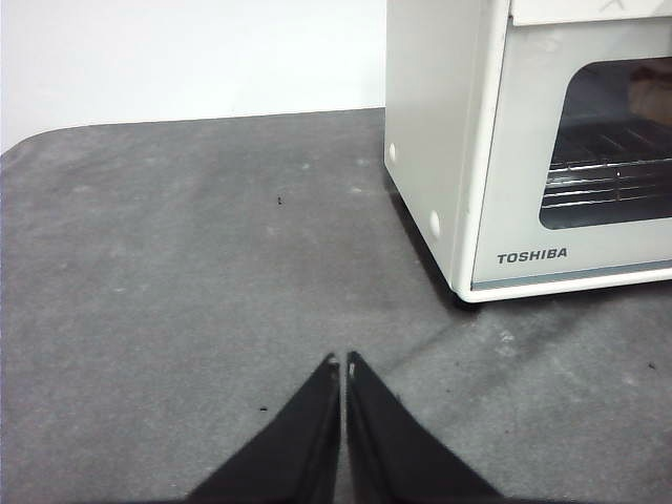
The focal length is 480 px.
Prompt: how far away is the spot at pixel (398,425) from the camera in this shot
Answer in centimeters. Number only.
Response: 8.3

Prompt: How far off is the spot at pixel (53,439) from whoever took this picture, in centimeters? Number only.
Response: 24.4

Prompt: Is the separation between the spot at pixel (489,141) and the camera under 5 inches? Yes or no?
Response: No.

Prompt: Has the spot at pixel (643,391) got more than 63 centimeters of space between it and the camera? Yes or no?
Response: No.

